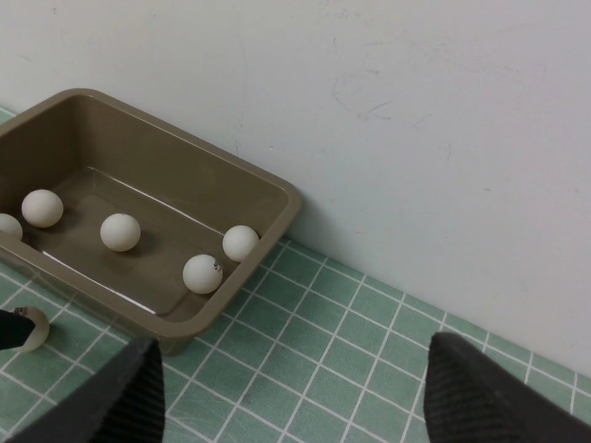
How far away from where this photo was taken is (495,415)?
0.087 m

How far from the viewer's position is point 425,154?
20.36 inches

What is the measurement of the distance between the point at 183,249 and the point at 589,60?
16.29 inches

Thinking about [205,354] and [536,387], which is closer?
[205,354]

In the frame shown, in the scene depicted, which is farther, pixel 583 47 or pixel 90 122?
pixel 90 122

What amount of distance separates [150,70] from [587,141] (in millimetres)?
420

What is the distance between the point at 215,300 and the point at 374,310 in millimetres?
207

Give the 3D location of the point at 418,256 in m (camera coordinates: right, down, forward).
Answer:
(0.129, 0.037, 0.592)

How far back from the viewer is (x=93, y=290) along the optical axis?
44.2 cm

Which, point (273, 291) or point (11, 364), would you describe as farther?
point (273, 291)

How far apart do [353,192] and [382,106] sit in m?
0.105

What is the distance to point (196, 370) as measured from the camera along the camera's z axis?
507mm

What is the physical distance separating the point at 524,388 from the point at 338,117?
457mm

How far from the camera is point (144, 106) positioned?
2.061 ft

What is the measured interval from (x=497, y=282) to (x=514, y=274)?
20 millimetres

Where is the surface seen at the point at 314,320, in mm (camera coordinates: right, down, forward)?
(20, 102, 575)

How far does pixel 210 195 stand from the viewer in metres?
0.622

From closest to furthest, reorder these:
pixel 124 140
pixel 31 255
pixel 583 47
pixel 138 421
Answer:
pixel 138 421
pixel 583 47
pixel 31 255
pixel 124 140

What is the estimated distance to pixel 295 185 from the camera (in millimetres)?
604

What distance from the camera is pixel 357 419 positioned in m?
0.506

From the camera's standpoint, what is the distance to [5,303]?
516 millimetres

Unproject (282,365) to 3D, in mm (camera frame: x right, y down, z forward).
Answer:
(-13, 137, 530)

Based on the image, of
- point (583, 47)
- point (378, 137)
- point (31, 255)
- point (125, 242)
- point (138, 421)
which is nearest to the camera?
point (138, 421)
